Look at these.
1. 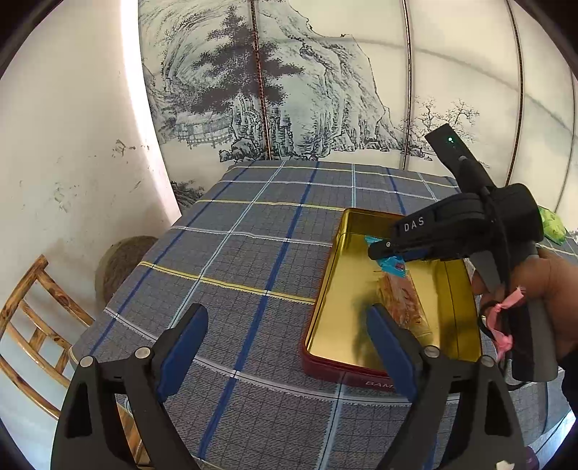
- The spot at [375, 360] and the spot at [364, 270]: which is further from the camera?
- The spot at [364, 270] is the more distant one.
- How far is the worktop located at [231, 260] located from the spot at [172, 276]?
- About 97 mm apart.
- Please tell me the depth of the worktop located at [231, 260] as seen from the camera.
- 323 mm or so.
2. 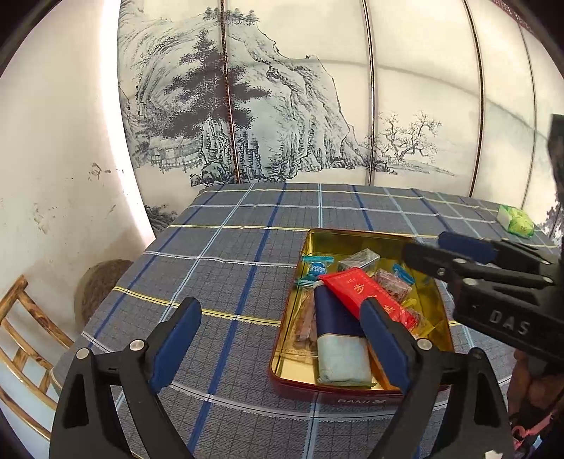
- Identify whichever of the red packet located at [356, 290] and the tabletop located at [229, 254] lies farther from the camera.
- It's the tabletop.
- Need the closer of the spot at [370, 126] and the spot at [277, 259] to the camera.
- Should be the spot at [277, 259].
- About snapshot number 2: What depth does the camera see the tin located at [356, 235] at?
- The depth is 314 mm.
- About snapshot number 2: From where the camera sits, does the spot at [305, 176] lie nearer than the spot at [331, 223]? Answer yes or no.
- No
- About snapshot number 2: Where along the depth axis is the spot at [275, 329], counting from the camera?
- It's roughly 226 mm from the lens.
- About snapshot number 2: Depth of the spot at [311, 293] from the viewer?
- 250 mm.
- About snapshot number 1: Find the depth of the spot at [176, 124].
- Looks like 704 mm.
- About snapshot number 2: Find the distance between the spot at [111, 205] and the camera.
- It's roughly 730 mm from the lens.
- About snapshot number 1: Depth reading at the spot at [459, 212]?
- It's 107 mm away.
